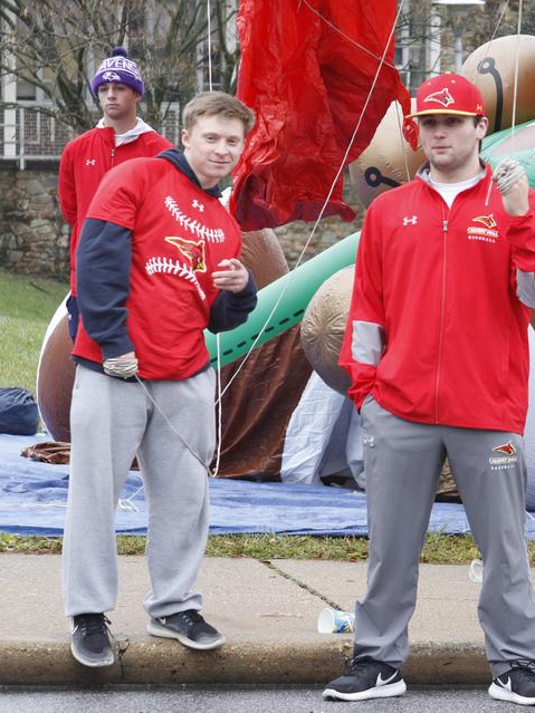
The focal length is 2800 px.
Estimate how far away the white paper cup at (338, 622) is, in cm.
982.2
